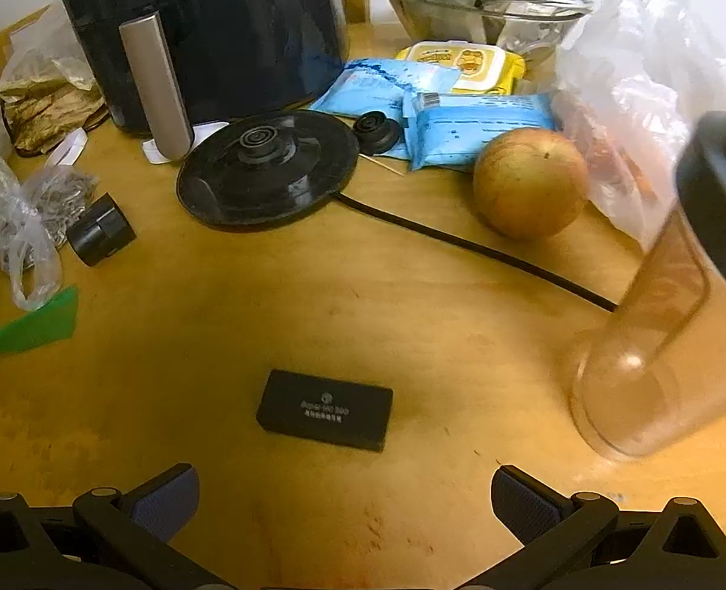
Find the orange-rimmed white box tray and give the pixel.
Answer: I can't find the orange-rimmed white box tray in this picture.
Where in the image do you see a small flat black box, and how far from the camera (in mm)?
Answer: 325,410, 227 mm
